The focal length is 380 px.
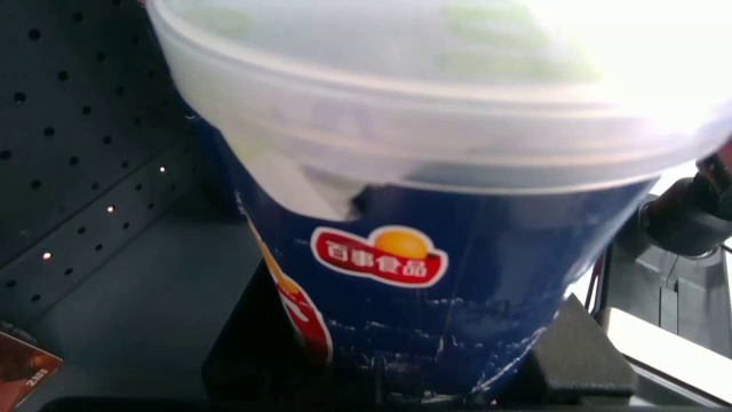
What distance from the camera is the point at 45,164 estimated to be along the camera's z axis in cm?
22.7

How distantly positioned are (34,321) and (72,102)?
156mm

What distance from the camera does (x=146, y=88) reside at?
26.5 centimetres

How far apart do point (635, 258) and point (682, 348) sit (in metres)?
0.105

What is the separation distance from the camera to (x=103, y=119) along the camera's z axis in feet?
0.807

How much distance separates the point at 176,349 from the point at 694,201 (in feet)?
1.709

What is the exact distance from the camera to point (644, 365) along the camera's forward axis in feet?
1.189

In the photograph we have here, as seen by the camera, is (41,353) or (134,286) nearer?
(41,353)

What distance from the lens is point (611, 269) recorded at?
42.7cm

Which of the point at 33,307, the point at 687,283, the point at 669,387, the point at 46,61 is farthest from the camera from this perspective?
the point at 687,283

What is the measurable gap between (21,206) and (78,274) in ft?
0.232

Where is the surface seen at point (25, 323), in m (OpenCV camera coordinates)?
(-0.234, 0.078, 0.255)

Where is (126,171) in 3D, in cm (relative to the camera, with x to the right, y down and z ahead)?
(-17.8, -2.9, 27.7)

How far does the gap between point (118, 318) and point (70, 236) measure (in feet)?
0.219

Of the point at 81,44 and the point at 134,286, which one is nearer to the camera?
the point at 81,44

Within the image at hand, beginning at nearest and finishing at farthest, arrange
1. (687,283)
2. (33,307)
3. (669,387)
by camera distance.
(33,307) < (669,387) < (687,283)

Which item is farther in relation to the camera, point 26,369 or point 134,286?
point 134,286

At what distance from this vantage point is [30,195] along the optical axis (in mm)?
227

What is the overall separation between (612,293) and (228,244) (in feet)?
1.322

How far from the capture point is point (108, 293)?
0.278m

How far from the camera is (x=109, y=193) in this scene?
0.272m

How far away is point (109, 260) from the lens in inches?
11.57

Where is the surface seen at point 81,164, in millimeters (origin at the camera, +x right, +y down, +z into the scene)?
(-189, -31, 246)
